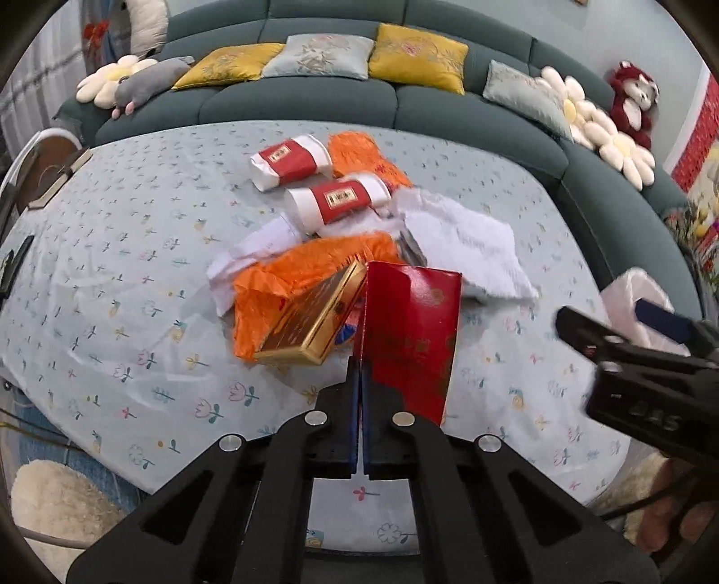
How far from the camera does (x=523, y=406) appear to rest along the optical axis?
0.192 meters

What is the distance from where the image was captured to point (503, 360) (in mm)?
216

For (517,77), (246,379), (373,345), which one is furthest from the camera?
(517,77)

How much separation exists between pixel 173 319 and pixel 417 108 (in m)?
0.916

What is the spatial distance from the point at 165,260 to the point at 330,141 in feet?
0.819

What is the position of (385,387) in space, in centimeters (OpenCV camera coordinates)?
(0.9, 3.6, 9.9)

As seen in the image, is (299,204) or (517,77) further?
(517,77)

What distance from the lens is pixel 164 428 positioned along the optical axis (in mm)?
150

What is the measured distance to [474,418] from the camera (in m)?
0.185

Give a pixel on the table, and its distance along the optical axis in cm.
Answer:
[135, 251], 24.0 cm

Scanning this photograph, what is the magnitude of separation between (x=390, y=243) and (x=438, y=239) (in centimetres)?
4.9

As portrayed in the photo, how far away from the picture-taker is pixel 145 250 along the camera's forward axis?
0.242 meters

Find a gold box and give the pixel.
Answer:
(315, 322)

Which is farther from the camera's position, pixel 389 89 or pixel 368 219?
pixel 389 89

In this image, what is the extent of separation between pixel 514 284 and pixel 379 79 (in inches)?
41.93

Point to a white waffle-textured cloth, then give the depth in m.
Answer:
(468, 243), 0.244 m

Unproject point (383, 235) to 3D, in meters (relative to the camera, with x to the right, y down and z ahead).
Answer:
(0.018, -0.044, 0.215)

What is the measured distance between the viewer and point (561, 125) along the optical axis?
2.537 ft

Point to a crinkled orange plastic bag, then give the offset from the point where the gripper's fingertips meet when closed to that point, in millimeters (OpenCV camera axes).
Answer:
(288, 278), offset (-56, -45, 81)

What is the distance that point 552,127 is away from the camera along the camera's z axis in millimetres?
794

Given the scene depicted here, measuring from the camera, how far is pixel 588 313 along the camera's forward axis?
0.258 meters
